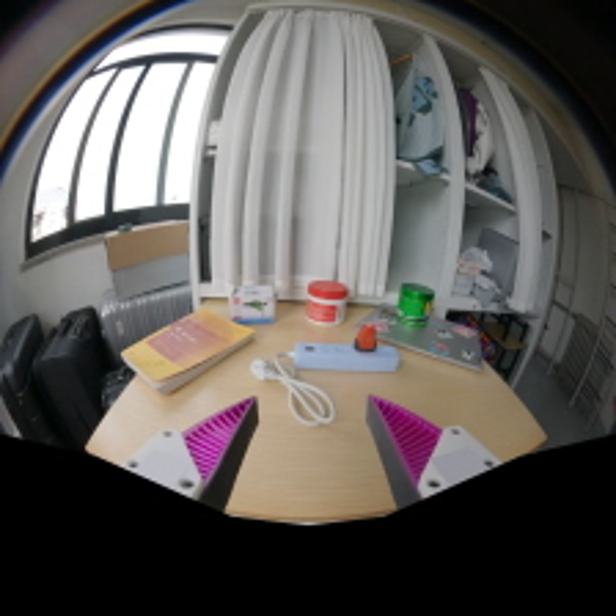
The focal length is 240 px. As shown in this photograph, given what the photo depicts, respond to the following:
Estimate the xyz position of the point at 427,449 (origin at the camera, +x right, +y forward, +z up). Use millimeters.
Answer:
(50, 78, -59)

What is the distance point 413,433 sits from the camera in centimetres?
9.4

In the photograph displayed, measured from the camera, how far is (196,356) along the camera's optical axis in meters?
0.391

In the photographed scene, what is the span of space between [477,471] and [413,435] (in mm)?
41

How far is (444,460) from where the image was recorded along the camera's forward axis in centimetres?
6.5

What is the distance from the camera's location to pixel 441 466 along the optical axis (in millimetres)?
62

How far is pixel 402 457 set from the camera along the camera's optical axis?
75 millimetres

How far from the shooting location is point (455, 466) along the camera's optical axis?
0.195ft

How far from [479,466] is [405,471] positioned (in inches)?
1.19

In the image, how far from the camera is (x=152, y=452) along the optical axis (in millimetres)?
67

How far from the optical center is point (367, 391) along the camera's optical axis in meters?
0.374

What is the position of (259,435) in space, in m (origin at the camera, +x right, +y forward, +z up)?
(-0.064, 0.279, -0.168)

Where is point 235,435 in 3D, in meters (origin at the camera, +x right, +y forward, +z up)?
(-0.034, 0.096, -0.059)

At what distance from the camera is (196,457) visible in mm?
73
